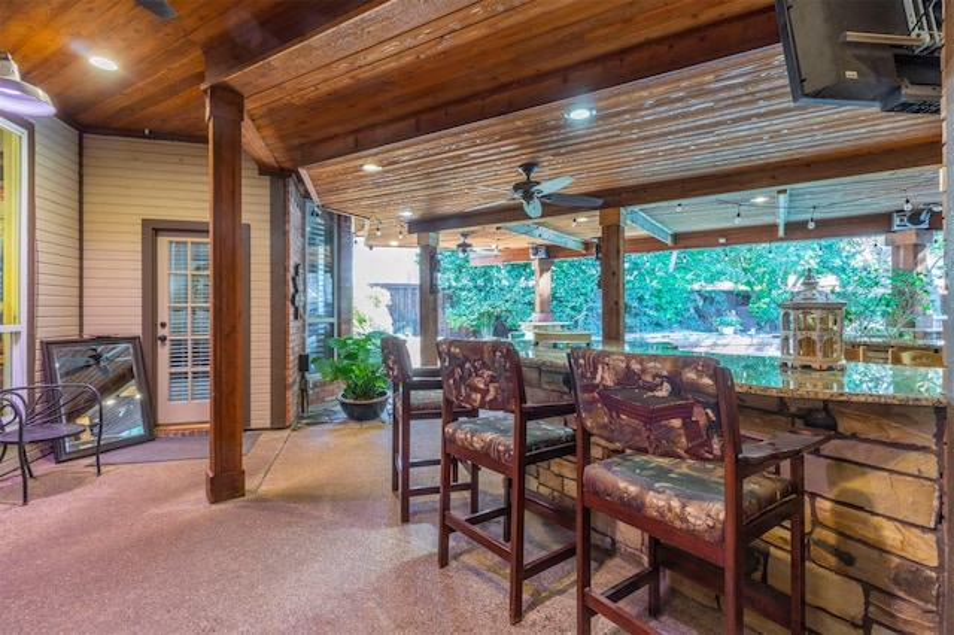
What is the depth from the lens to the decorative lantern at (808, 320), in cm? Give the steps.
Opposite edges: (810, 269), (808, 369)
True span parallel to the image plane ~ 39.7 cm
Apparent span = sqrt((810 - 808)**2 + (369 - 269)**2) = 100 px
Focal length ~ 450 px
Distance from the camera = focal length * true span / apparent span = 450 * 39.7 / 100 = 178.7 cm
